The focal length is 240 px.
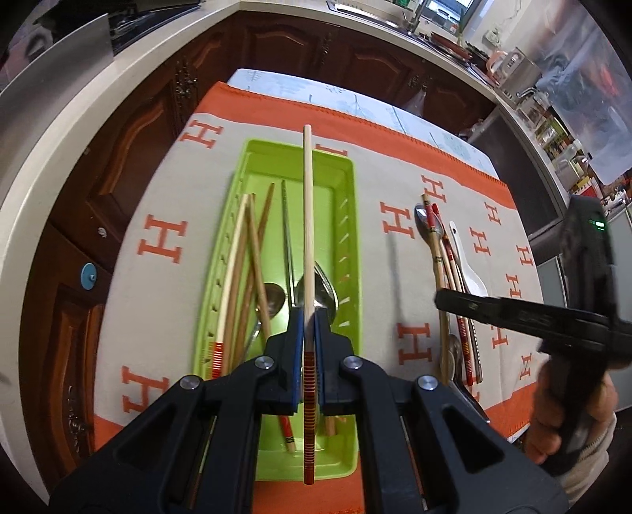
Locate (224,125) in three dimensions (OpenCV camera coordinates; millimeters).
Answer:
(-115, -166, 285)

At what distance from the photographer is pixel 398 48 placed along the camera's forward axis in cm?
60.1

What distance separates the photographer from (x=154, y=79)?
0.891ft

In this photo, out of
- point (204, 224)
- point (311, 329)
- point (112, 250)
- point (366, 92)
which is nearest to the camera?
point (311, 329)

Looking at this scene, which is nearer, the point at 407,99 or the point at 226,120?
the point at 226,120

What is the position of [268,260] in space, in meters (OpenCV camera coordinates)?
(-0.039, 0.011, 0.226)

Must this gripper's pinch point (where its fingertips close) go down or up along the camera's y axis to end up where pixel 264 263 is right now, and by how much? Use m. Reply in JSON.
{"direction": "up", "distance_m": 0.021}

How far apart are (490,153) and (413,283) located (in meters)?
0.94

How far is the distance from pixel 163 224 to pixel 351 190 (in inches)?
7.56

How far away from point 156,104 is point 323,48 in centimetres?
62.2

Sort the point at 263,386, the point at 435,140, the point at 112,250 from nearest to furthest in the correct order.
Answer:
1. the point at 263,386
2. the point at 112,250
3. the point at 435,140

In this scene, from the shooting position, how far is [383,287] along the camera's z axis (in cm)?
24.7

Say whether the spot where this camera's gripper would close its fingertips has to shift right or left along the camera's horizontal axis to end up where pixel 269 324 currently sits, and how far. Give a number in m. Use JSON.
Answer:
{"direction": "left", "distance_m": 0.033}

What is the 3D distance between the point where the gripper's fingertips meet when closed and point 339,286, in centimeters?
9.3

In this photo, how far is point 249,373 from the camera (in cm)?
7.3

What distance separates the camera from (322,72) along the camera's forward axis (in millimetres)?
726

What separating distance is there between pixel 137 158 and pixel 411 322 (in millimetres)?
474

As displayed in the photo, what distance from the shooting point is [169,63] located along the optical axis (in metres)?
0.29

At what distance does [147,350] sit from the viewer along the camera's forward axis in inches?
6.31

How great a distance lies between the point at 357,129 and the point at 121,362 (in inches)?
16.91

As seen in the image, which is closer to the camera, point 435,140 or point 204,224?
point 204,224

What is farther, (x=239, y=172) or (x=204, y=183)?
(x=204, y=183)

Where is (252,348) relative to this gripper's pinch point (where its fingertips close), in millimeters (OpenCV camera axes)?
(-47, 49, 58)

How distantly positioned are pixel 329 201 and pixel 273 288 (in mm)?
121

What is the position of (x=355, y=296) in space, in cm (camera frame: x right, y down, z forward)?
(3.6, 3.8, 19.0)

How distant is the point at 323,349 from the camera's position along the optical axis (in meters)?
0.08

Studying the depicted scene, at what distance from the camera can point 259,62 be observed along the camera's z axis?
67.8 centimetres
